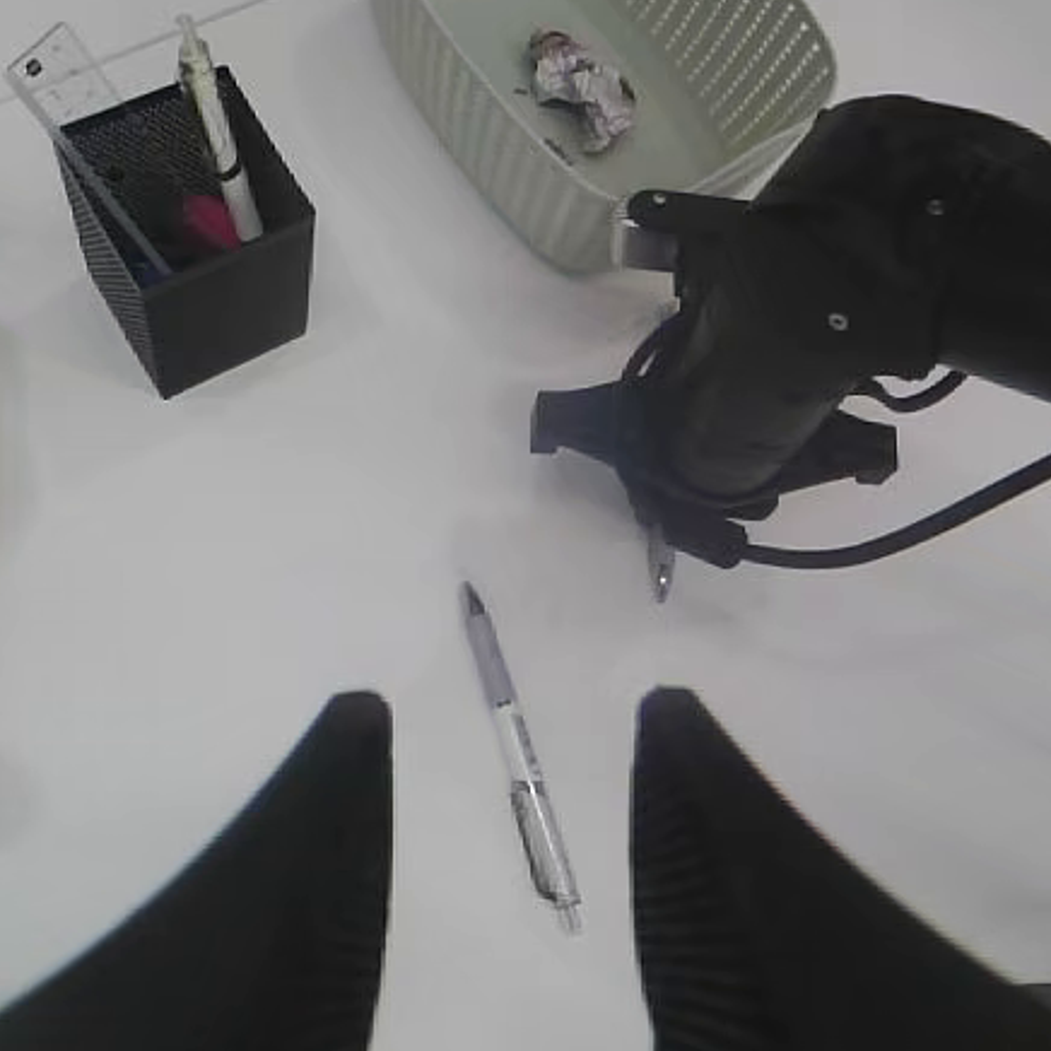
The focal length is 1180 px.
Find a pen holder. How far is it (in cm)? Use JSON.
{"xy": [237, 304], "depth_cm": 47.6}
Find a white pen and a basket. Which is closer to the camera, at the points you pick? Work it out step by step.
White pen: at (198, 80), depth ~ 44.1 cm
Basket: at (724, 56), depth ~ 59.1 cm
Compare the depths: 44.1 < 59.1
Answer: white pen
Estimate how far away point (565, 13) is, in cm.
62.5
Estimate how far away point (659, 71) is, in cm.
62.0
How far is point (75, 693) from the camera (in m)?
0.477
